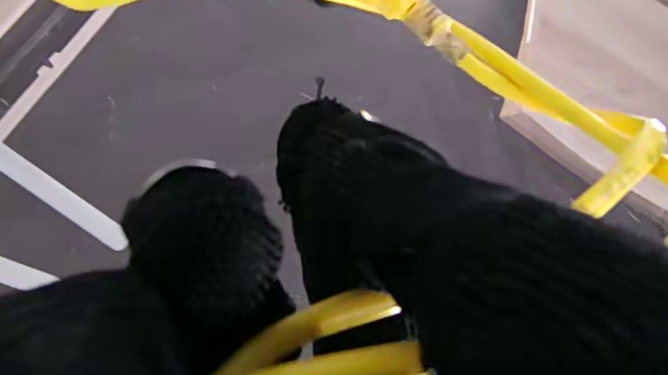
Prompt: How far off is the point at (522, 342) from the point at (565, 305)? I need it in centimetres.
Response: approximately 0.5 cm

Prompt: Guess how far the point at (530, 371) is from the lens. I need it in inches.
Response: approximately 2.3 in

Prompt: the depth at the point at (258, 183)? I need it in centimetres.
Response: approximately 58.5 cm

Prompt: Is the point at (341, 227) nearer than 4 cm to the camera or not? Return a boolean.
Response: false

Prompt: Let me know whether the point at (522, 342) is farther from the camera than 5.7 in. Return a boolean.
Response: false

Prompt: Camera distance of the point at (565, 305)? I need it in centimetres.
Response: approximately 5.8 cm

